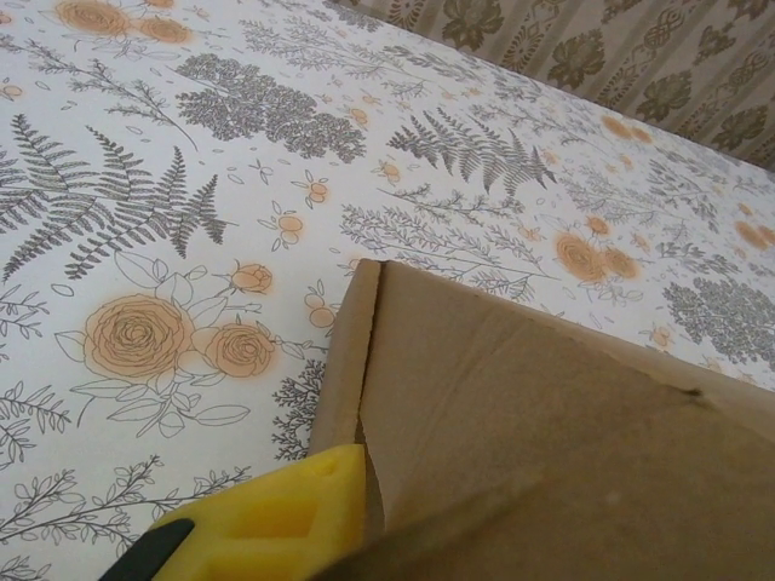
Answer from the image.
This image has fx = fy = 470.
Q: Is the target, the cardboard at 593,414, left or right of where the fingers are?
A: I'd say right.
